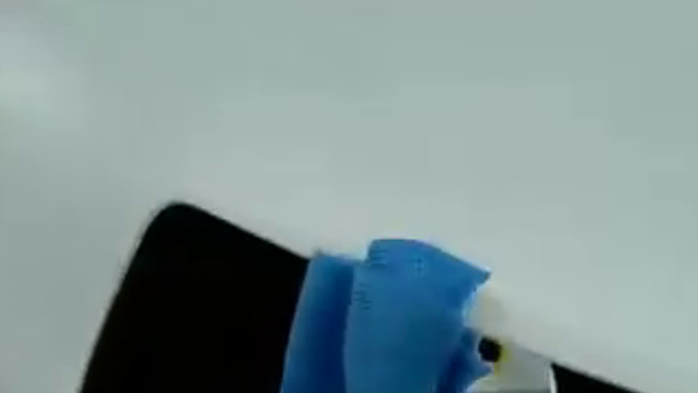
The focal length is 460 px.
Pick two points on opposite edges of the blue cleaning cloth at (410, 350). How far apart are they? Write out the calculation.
True size ~ 5.2 cm
Endpoints: (293, 326), (487, 366)
Apparent size = sqrt((487 - 293)**2 + (366 - 326)**2) = 198 px
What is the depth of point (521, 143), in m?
0.15
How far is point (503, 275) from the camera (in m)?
0.14
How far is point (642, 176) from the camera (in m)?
0.14
